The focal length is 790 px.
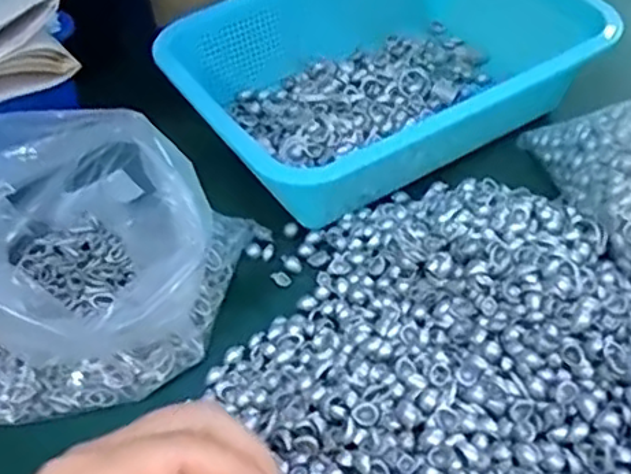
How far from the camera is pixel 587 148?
0.47 metres

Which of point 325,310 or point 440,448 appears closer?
point 440,448

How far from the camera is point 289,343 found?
1.405ft

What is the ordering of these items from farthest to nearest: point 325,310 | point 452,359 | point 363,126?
1. point 363,126
2. point 325,310
3. point 452,359

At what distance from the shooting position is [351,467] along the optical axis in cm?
34.5

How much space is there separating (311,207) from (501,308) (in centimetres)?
13.8

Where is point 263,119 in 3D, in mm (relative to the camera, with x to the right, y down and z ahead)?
(-37, -83, 557)

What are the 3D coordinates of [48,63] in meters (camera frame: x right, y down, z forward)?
(-0.167, -0.108, 0.489)

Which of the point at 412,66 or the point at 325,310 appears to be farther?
the point at 412,66

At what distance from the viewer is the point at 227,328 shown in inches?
17.71

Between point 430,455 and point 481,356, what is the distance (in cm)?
6.8

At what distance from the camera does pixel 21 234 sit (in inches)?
19.35

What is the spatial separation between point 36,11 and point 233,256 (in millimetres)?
184

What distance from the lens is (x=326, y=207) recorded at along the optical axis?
490 millimetres

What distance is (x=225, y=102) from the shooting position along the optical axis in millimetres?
552

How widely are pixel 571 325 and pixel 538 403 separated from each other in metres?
0.04

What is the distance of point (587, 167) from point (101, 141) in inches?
11.29

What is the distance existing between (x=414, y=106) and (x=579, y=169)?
0.443 ft

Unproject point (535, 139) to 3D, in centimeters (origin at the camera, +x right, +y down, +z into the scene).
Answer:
(14.5, -6.4, 52.5)

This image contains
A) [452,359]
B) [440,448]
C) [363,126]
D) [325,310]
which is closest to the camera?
[440,448]

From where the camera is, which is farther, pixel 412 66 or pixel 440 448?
pixel 412 66

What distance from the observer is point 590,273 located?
1.353 ft

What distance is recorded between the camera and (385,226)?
0.47 m
